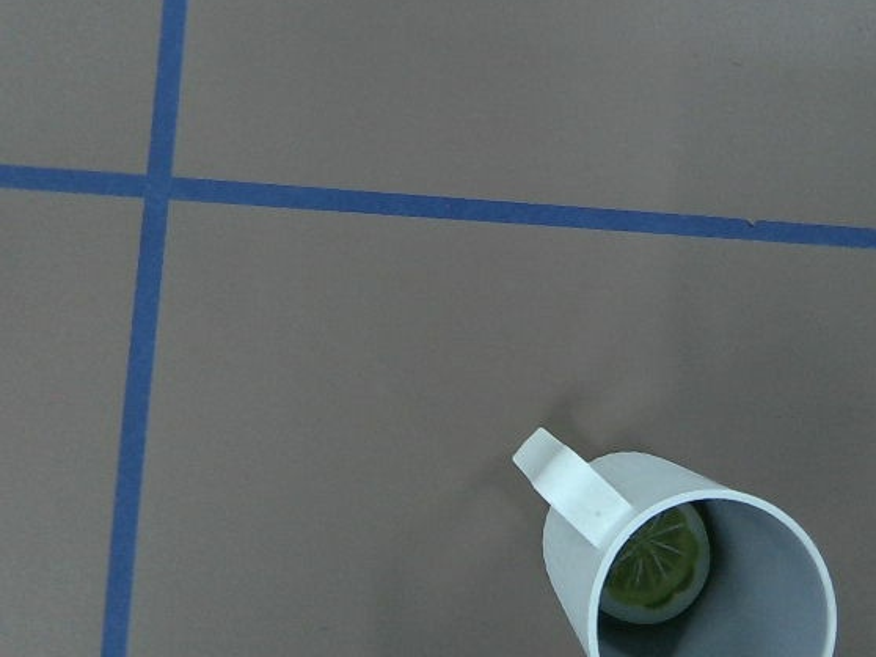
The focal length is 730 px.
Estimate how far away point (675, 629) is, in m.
0.30
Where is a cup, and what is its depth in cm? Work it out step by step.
Location: (765, 602)
Edges: (543, 543), (812, 543)
Size in the image = 812 − 543 = 269 px
True size ≈ 10.6 cm
Distance from the camera = focal length × true size ÷ size in the image = 730 × 10.6 ÷ 269 = 28.8 cm
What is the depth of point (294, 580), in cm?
30.7
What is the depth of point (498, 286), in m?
0.33
